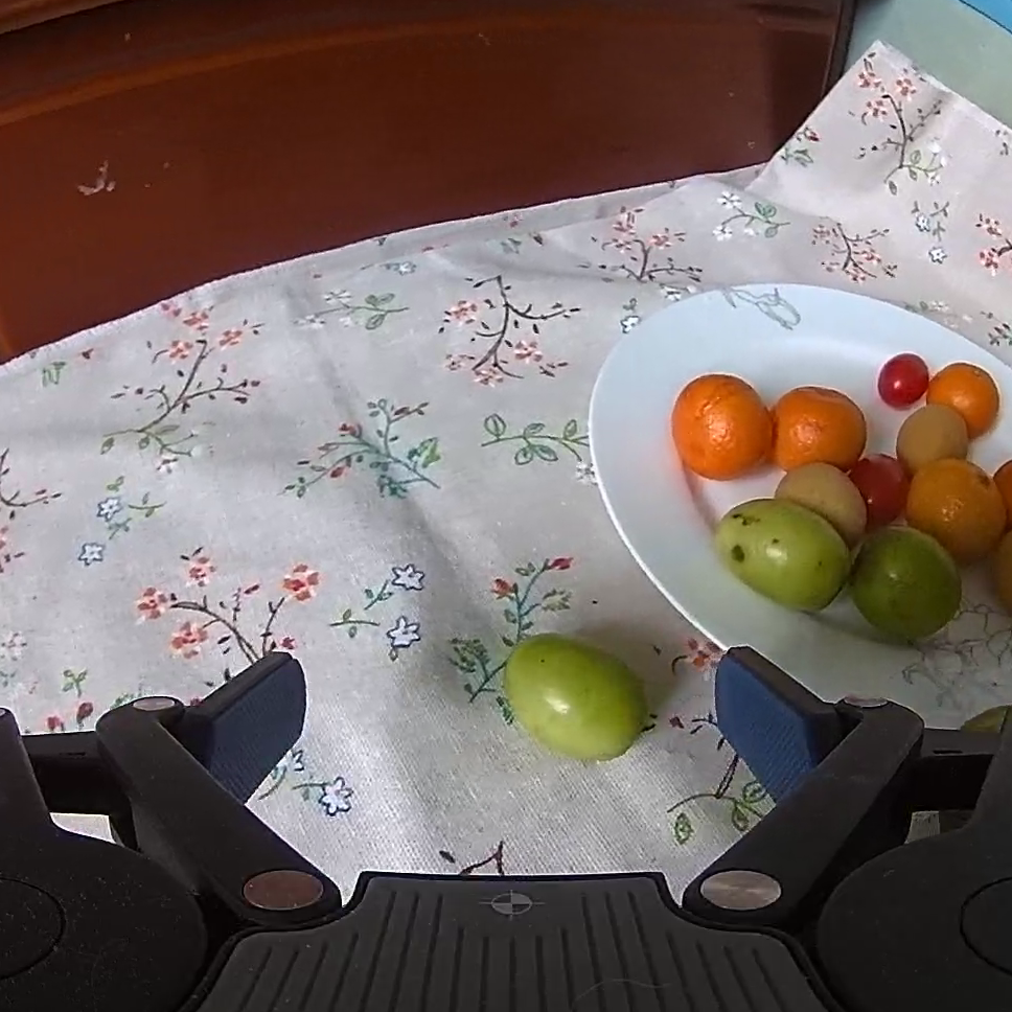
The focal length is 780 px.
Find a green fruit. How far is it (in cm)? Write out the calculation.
Position in the image: (573, 698)
Edge pixels: (506, 665), (641, 732)
Apparent size = sqrt((641 - 506)^2 + (732 - 665)^2) = 151 px
Actual size: about 3.6 cm
Distance from the camera = focal length * actual size / apparent size = 780 * 3.6 / 151 = 18.6 cm
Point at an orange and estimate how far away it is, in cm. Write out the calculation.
Position in the image: (718, 424)
Edge pixels: (721, 374), (721, 479)
Apparent size = 479 - 374 = 105 px
Actual size: about 3.2 cm
Distance from the camera = focal length * actual size / apparent size = 780 * 3.2 / 105 = 23.8 cm
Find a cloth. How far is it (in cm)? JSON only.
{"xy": [335, 457], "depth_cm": 24.9}
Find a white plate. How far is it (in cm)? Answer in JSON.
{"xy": [782, 339], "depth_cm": 29.5}
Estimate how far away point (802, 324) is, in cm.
30.1
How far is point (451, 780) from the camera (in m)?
0.176
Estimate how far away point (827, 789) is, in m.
0.076
